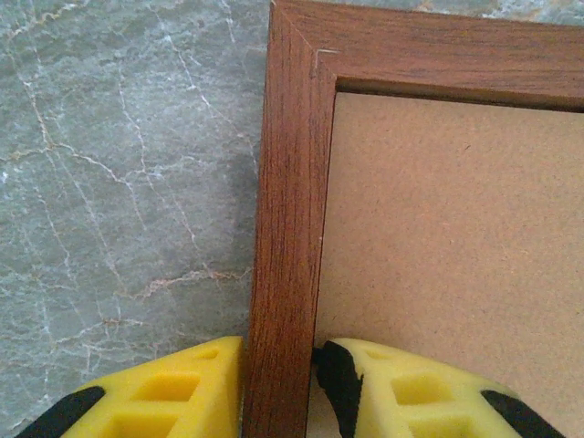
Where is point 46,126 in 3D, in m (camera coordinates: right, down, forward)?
(-0.061, -0.023, 0.089)

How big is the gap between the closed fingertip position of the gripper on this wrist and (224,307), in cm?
2.1

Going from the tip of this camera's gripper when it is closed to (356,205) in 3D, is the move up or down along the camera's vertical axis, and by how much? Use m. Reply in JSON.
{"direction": "up", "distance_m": 0.038}

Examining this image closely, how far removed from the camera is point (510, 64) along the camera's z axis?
0.08m

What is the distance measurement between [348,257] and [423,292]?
22 millimetres

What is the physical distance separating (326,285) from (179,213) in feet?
0.14

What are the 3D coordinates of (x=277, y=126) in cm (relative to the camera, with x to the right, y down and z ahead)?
(-0.2, -2.0, 7.8)

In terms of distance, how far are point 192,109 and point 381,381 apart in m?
0.07

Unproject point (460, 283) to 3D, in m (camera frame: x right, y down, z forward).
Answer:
(0.045, 0.016, 0.092)

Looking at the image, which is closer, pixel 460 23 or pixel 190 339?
pixel 460 23

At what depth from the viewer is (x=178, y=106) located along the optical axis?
0.09 meters

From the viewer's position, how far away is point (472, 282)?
0.302ft

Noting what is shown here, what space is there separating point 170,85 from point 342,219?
5.4 cm

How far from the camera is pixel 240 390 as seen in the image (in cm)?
9.3

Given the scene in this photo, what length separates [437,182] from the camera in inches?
3.48

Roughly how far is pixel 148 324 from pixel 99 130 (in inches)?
2.05

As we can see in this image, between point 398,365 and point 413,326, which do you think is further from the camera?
point 413,326

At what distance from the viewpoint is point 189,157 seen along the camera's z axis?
0.299 feet

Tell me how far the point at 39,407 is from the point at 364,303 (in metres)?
0.09

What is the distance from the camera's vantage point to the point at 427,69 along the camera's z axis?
7.7 cm

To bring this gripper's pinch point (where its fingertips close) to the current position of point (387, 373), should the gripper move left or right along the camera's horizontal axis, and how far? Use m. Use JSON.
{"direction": "right", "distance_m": 0.018}

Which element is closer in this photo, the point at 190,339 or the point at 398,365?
the point at 398,365

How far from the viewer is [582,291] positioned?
9.4cm

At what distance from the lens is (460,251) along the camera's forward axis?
0.09 metres

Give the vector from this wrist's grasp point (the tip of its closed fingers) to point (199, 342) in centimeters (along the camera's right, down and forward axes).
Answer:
(-2.5, -0.1, 0.4)
